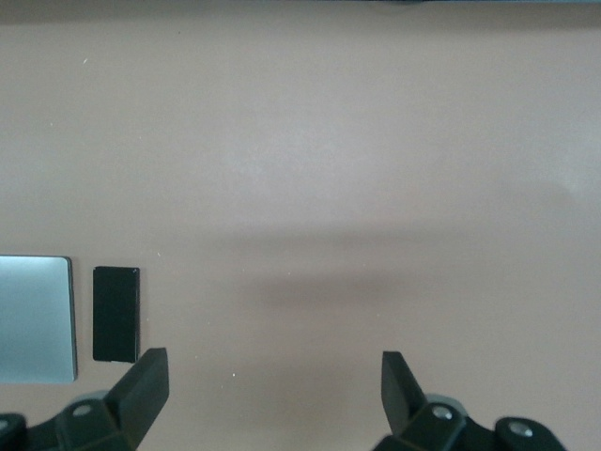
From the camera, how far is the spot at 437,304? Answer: Roughly 59.2 centimeters
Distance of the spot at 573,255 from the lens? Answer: Roughly 58.4 centimeters
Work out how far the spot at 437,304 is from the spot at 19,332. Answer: Roughly 68.6 centimeters
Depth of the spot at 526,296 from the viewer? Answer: Roughly 59.1 centimeters
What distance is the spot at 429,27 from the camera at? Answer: Roughly 54.9 centimeters
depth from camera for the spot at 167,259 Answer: Roughly 58.5 centimeters
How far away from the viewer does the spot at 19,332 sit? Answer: Roughly 59.0 centimeters
